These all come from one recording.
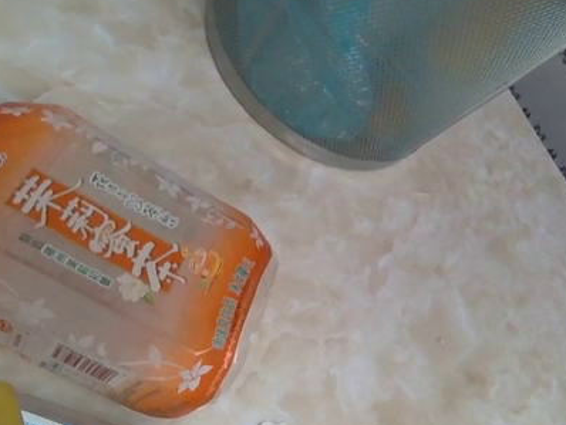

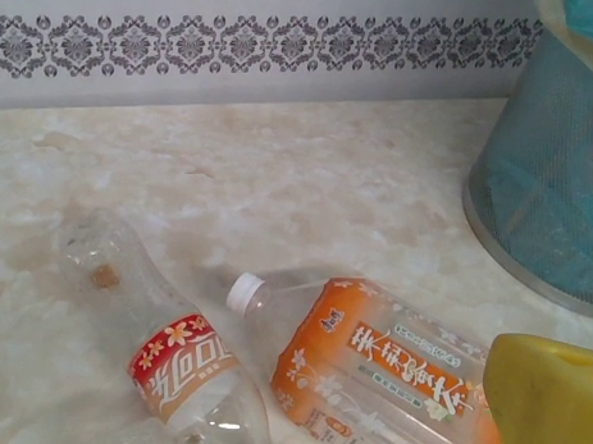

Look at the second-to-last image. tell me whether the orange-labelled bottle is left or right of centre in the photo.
left

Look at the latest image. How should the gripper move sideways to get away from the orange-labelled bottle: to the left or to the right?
left

